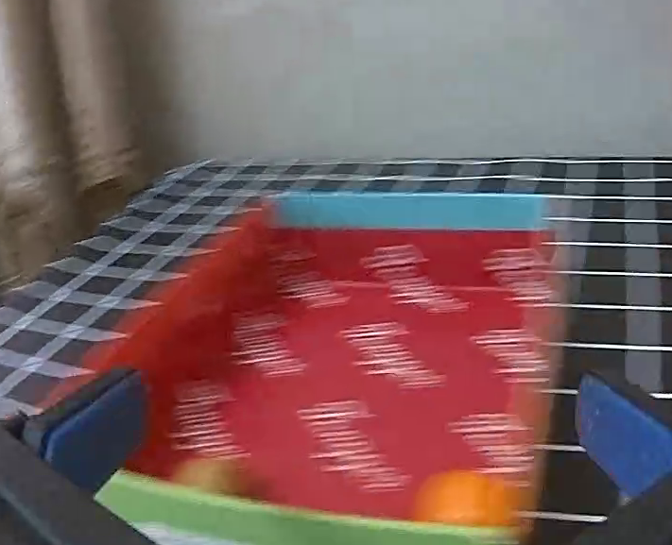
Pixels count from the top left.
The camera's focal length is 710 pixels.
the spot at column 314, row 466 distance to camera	28cm
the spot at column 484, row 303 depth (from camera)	37cm
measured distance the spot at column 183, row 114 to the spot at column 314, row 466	52cm
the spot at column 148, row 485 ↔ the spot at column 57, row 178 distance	52cm
